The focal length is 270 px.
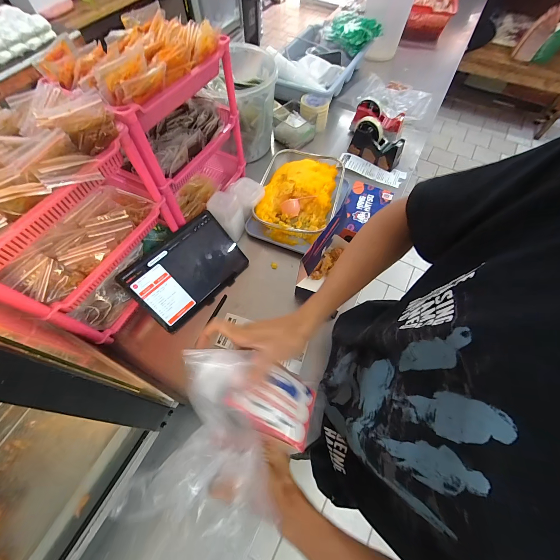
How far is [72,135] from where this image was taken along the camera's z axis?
387 millimetres

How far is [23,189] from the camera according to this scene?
12.79 inches

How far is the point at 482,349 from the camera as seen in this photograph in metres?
0.216

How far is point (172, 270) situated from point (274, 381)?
0.398m

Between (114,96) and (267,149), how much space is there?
55.9 centimetres

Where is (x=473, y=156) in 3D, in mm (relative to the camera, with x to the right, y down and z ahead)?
(1555, -995, 2136)

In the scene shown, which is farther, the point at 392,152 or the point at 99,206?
the point at 392,152

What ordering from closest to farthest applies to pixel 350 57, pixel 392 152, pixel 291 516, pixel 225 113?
pixel 291 516 < pixel 225 113 < pixel 392 152 < pixel 350 57

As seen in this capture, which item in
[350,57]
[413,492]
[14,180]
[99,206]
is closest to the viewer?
[413,492]

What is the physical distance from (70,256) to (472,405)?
57.3 centimetres

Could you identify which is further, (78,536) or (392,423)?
(78,536)

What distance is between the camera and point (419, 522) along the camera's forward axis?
0.872ft

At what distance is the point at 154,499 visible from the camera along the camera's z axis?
0.765ft

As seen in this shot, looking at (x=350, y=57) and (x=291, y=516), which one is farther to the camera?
(x=350, y=57)

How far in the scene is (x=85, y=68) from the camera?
0.421 meters

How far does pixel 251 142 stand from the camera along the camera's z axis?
0.799 meters

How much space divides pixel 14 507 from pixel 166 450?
198 mm

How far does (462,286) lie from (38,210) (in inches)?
20.37

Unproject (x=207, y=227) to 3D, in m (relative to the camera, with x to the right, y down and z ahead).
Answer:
(-0.171, -0.126, 0.629)

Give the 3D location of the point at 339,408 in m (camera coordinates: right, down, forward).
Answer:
(0.085, 0.184, 0.378)

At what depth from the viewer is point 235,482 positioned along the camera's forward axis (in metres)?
0.258

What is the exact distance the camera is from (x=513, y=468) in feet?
0.606
